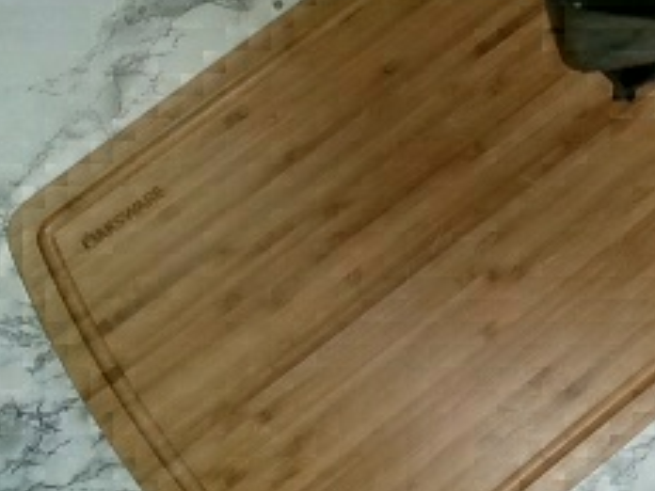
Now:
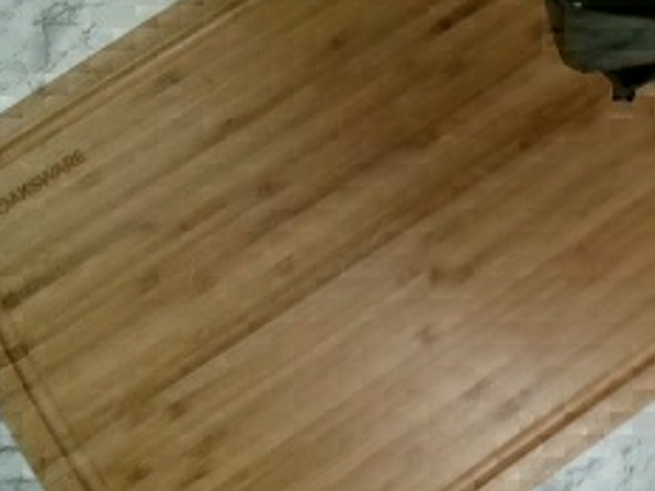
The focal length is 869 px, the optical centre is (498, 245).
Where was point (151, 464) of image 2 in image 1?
[245, 467]
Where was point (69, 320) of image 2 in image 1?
[160, 341]
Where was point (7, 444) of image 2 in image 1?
[109, 461]
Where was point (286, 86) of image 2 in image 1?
[343, 112]
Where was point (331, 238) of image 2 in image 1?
[395, 248]
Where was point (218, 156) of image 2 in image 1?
[286, 181]
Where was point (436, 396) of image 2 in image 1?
[503, 387]
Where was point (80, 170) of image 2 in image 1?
[160, 205]
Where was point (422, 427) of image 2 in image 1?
[492, 417]
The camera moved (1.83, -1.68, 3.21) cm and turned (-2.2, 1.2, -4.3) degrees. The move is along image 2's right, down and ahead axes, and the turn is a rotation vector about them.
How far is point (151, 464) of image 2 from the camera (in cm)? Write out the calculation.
Match in image 1: (245, 467)
Lens distortion: small
Corrected for the turn = (245, 467) rotated by (2.2, -1.2, 4.3) degrees = (213, 413)
Disparity in x = 213 − 151 = 62 px
Pixels from centre = 213 − 498 = -285 px
Depth = (focal length × move right − pixels from centre × move ahead) ÷ disparity = (869 × 1.83 − (-285) × 3.21) ÷ 62 = (1590.27 − (-914.85)) ÷ 62 = 2505.12 ÷ 62 = 40.4 cm
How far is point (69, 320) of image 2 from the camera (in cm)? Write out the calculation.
Match in image 1: (160, 341)
Lens distortion: small
Corrected for the turn = (160, 341) rotated by (2.2, -1.2, 4.3) degrees = (135, 282)
Disparity in x = 135 − 69 = 66 px
Pixels from centre = 135 − 498 = -363 px
Depth = (focal length × move right − pixels from centre × move ahead) ÷ disparity = (869 × 1.83 − (-363) × 3.21) ÷ 66 = (1590.27 − (-1165.23)) ÷ 66 = 2755.5 ÷ 66 = 41.8 cm
